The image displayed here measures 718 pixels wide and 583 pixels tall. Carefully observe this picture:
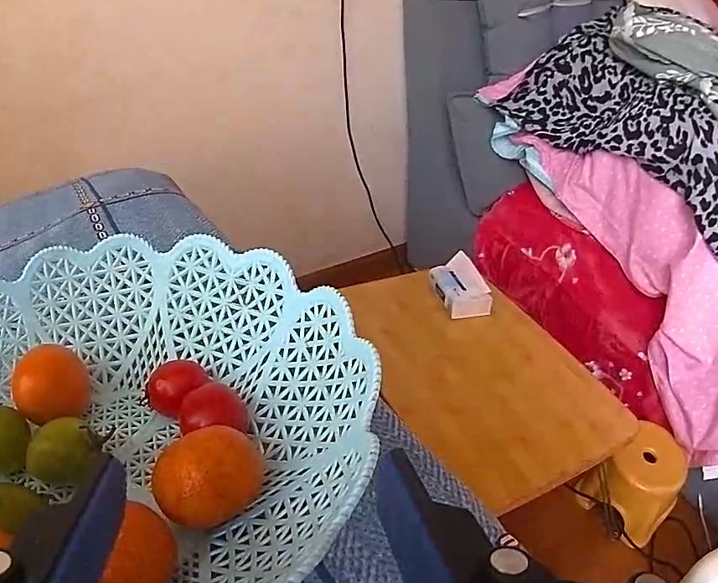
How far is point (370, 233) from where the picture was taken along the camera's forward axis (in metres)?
1.61

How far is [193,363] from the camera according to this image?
0.21m

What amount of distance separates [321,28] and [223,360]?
1.21 m

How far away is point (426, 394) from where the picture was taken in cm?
86.9

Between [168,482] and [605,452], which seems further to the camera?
[605,452]

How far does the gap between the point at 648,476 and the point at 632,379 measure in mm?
220

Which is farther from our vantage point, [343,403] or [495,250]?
[495,250]

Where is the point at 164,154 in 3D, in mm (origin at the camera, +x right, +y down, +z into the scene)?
(-449, -334, 1135)

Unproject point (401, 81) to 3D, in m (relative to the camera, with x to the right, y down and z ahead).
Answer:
(0.144, -0.604, 1.410)

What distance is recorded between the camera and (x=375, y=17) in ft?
4.17

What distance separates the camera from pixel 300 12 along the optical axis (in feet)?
3.80

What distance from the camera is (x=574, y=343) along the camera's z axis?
112.6 cm

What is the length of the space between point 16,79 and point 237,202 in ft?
2.11

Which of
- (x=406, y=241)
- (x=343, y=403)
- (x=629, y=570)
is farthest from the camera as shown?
(x=406, y=241)

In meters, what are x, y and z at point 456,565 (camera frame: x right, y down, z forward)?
(0.018, 0.045, 0.077)

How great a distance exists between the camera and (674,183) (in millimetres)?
858

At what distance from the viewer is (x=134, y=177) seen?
444mm

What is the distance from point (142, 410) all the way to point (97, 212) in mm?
231

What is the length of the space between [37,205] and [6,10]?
29.03 inches

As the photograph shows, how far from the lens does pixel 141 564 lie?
0.13 metres

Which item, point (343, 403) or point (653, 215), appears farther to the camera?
point (653, 215)

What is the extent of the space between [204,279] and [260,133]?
1.10 metres

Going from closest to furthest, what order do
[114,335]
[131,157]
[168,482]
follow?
[168,482] → [114,335] → [131,157]
